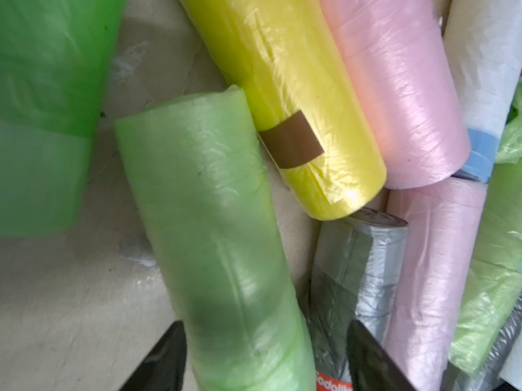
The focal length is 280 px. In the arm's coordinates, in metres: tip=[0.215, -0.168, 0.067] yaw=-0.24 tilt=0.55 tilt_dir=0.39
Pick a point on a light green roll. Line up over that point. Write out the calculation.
Light green roll: at (210, 217)
Spot straight below the gripper: (263, 323)
Gap right in the picture ≈ -0.017 m
Gap up in the picture ≈ 0.039 m
Picture right, in the arm's axes = (cos(yaw), sin(yaw)) = (cos(-0.24), sin(-0.24)) = (0.971, -0.238)
Picture up, in the arm's axes = (-sin(yaw), cos(yaw)) = (0.238, 0.971)
Move = gap right × picture right + gap up × picture up = -0.017 × (0.971, -0.238) + 0.039 × (0.238, 0.971) = (-0.007, 0.042) m
Goal = tip + move = (0.215, -0.168) + (-0.007, 0.042) = (0.208, -0.126) m
Length of the move = √((-0.007)² + 0.042²) = 0.043 m
Lined up before moving (within 0.02 m)? 0.043 ≥ 0.02, so no
